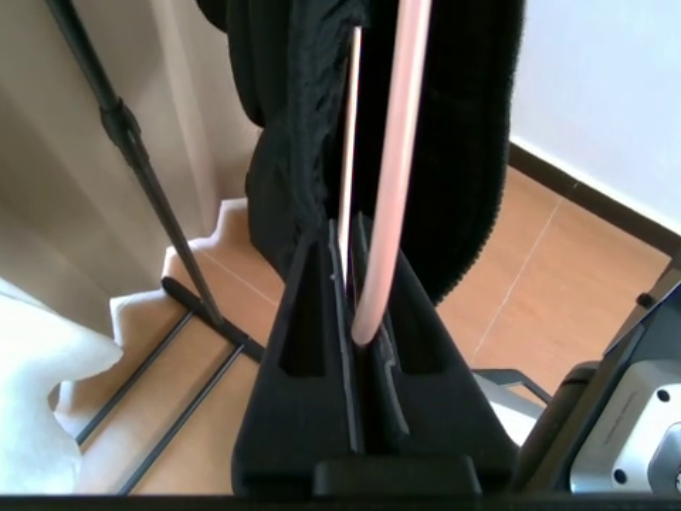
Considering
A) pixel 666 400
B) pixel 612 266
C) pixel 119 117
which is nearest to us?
pixel 666 400

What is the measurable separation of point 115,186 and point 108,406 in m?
0.607

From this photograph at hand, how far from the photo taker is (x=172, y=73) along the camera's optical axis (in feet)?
2.558

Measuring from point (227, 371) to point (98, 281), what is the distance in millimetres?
395

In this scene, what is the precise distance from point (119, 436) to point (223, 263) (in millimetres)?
526

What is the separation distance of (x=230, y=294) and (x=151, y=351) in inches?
10.22

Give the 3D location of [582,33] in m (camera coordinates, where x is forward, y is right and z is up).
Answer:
(1.183, 0.601, 0.556)

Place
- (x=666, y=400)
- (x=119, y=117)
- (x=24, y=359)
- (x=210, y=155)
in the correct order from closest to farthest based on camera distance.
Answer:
(x=666, y=400)
(x=119, y=117)
(x=24, y=359)
(x=210, y=155)

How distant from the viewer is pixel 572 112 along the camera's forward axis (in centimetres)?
137.3

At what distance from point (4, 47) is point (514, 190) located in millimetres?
1415

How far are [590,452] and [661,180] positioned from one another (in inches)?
52.11

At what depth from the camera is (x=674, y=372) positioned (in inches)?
12.90

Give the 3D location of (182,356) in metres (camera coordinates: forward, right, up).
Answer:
(1.209, -0.422, -0.269)

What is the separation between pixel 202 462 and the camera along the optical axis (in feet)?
3.613

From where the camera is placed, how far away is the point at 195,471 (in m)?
1.090

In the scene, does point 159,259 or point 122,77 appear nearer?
point 122,77

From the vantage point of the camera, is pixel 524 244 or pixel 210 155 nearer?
pixel 210 155

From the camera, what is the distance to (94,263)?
97.4 cm

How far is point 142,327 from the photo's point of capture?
122.5 centimetres

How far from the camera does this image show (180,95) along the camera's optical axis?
2.743 feet

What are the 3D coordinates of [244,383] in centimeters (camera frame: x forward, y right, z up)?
(119.4, -25.1, -33.3)

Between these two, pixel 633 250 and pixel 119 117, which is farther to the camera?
pixel 633 250

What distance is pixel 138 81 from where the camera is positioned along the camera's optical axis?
0.728 metres
